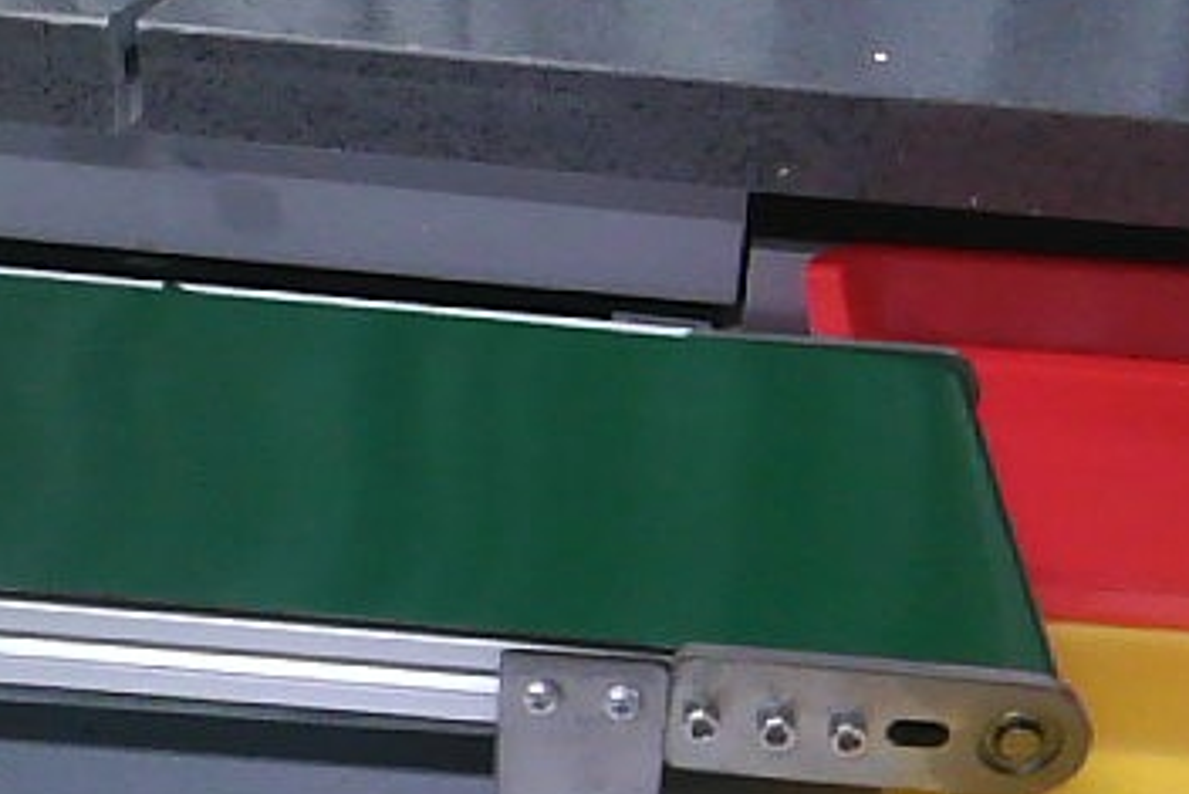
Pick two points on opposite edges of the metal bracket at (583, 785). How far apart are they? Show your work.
True size ≈ 3.3 cm
Endpoints: (499, 783), (661, 787)
Size in the image = √((661 − 499)² + (787 − 783)²) = 162 px
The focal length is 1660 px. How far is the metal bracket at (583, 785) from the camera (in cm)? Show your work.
Depth = focal length × true size / size in the image = 1660 × 3.3 / 162 = 33.8 cm
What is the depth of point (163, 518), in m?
0.348
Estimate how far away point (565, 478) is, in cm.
37.6
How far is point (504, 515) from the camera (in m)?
0.361
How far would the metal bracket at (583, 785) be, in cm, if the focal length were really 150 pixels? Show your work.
Depth = focal length × true size / size in the image = 150 × 3.3 / 162 = 3.1 cm
